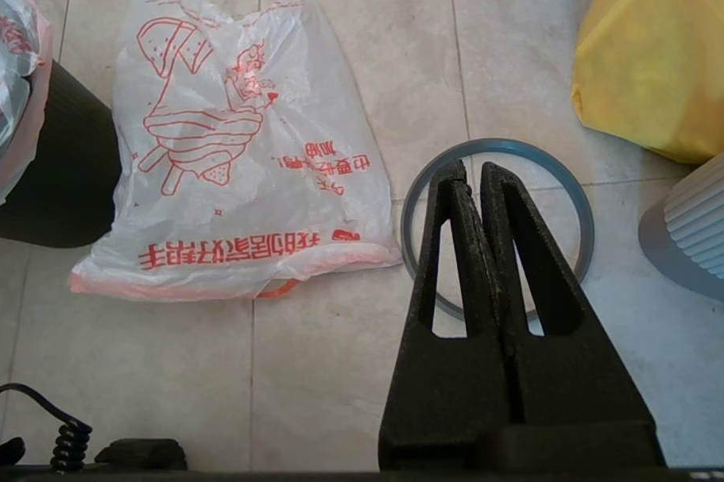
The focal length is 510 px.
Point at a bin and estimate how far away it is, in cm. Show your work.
Location: (63, 172)
Opposite edges: (22, 242), (107, 107)
Span in pixels = √((107 − 22)² + (242 − 107)²) = 160 px
True span ≈ 19.0 cm
Depth = focal length × true span ÷ span in pixels = 510 × 19.0 ÷ 160 = 60.6 cm
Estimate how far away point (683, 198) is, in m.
0.558
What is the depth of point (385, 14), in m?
0.797
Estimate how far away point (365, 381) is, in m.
0.635
